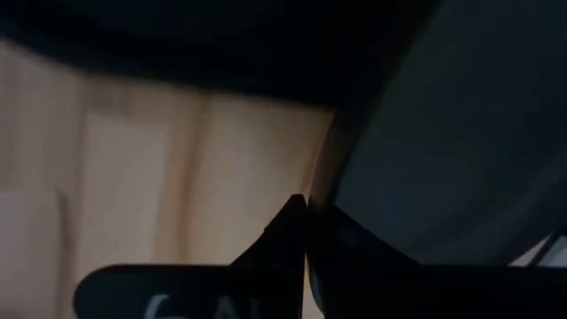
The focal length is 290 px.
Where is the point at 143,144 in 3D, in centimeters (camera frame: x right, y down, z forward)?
(-8.0, -1.0, 16.0)

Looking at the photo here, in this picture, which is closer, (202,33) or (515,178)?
(202,33)

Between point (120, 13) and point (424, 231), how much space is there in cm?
19.5

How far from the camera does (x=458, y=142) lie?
0.146 meters

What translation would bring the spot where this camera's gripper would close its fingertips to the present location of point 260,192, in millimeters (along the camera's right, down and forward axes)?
(-27, 2, 87)

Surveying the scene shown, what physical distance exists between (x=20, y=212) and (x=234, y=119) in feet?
0.424

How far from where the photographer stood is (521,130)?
156 millimetres

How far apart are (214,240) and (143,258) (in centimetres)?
4.8

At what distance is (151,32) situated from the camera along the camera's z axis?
13.2 cm

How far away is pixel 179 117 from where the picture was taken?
0.159m

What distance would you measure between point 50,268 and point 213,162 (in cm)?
12.3

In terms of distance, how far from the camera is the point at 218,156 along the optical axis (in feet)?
0.576

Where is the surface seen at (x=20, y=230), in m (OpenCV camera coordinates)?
(-0.152, 0.039, 0.163)

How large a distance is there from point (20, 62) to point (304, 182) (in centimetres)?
16.4

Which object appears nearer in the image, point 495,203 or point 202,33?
point 202,33

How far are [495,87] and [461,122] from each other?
0.022 m

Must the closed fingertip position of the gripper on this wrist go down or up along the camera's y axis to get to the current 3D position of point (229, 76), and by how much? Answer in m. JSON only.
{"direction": "up", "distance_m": 0.061}

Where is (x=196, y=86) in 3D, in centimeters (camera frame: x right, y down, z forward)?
(-4.3, -3.7, 13.8)

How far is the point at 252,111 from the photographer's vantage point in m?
0.169

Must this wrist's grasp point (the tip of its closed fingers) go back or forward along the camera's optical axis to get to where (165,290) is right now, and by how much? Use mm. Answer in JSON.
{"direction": "back", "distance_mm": 74}

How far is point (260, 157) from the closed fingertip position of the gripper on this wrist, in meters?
0.082

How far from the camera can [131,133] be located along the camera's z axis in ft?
0.510

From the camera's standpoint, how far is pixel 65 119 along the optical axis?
5.65 inches

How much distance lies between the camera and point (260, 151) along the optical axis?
0.182 metres
